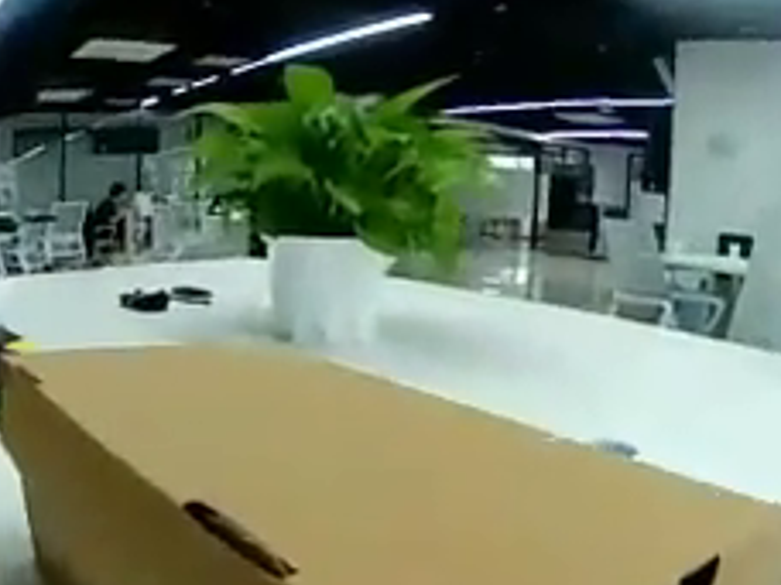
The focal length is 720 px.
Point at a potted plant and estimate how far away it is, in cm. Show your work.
Location: (347, 179)
Endpoints: (260, 235), (466, 127)
Apparent span = √((466 − 260)² + (235 − 127)²) = 233 px
Actual span ≈ 27.3 cm
Depth = focal length × actual span / apparent span = 720 × 27.3 / 233 = 84.4 cm
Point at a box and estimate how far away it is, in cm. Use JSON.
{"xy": [423, 579], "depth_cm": 12.8}
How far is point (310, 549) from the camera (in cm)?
13.7
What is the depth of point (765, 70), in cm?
443.4
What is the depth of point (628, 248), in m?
3.090
